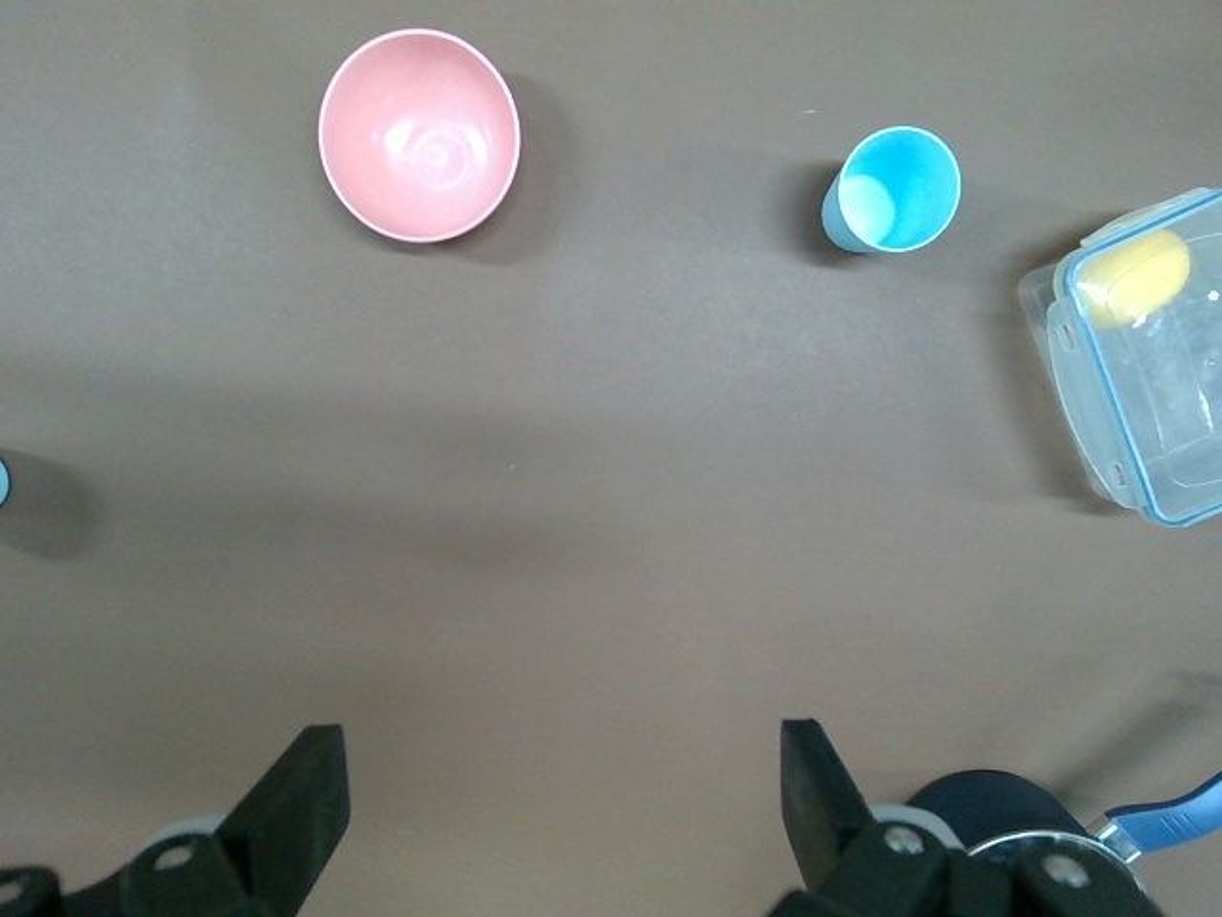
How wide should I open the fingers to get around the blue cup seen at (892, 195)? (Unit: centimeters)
Maybe 8.2 cm.
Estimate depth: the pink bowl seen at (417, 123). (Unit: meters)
Close to 0.528 m.
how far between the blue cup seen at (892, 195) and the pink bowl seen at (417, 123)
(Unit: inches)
About 13.7 in.
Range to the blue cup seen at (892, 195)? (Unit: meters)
The camera is 0.535 m from the blue cup seen at (892, 195).
